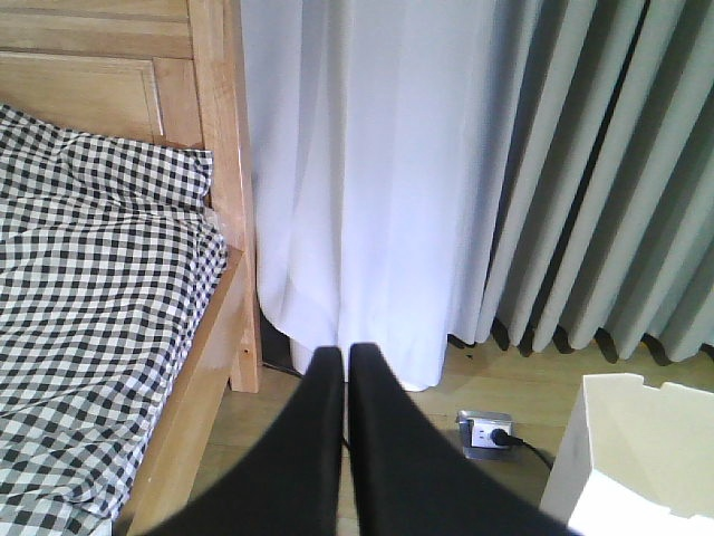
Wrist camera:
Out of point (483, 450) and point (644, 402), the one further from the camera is point (483, 450).
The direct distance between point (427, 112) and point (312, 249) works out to 13.5 inches.
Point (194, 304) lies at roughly 31.6 inches from the camera.
